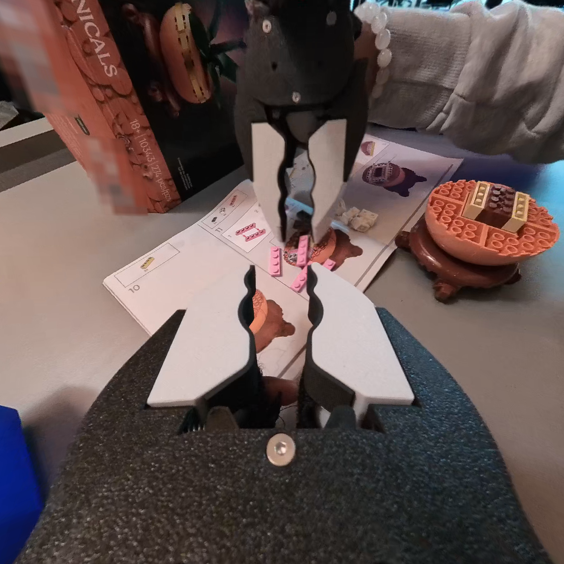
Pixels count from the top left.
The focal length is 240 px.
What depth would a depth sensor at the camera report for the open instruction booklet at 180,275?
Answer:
Approximately 210 mm.
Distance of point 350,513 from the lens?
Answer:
That's 41 mm.
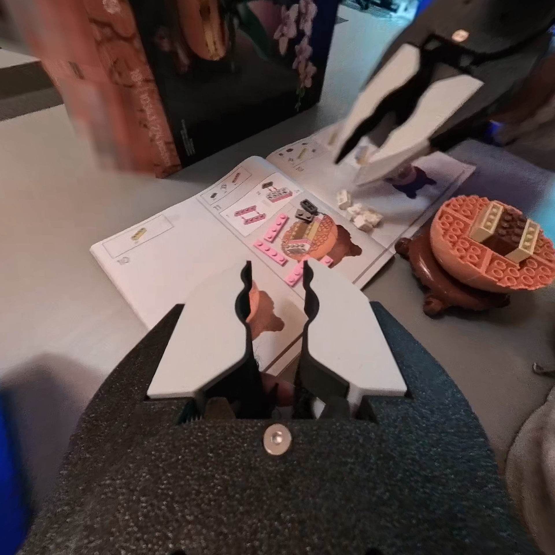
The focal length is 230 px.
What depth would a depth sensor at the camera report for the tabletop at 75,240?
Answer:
Approximately 195 mm.
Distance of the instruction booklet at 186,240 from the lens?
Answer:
That's 204 mm.
